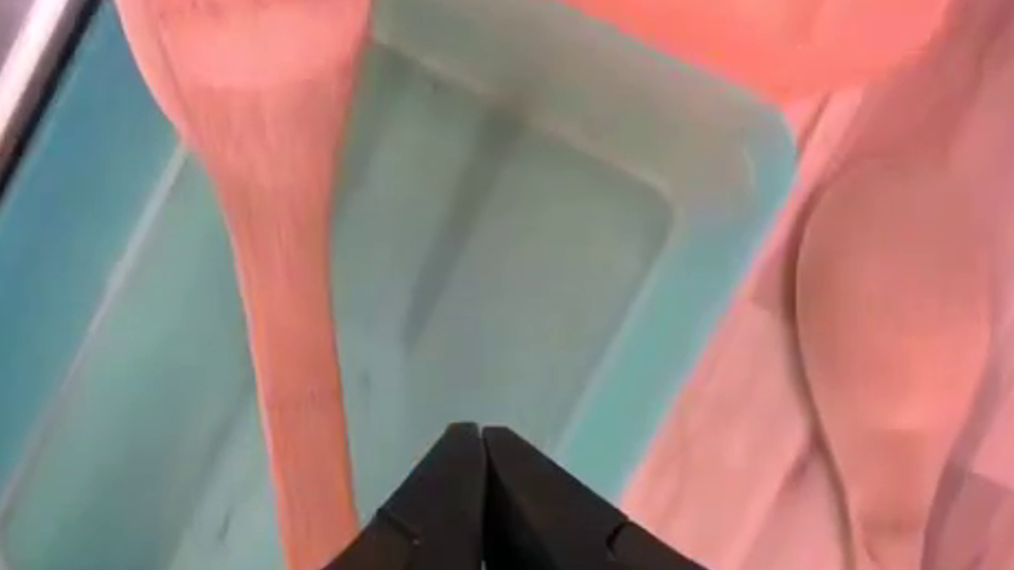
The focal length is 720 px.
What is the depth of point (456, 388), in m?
0.25
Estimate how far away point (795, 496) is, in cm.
24.1
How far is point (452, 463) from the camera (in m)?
0.09
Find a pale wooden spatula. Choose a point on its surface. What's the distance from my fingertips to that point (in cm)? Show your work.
Where the fingertips would meet: pixel (479, 473), depth ≈ 11.0 cm
Pale wooden spatula: pixel (896, 254), depth ≈ 23.4 cm
Ahead = object depth − fingertip depth = 23.4 − 11.0 = 12.4 cm
Right of the fingertips ≈ 15.0 cm
Down from the fingertips ≈ -5.1 cm
Total distance = √(ahead² + right² + down²) = √(12.4² + 15.0² + (-5.1)²) = 20.1 cm
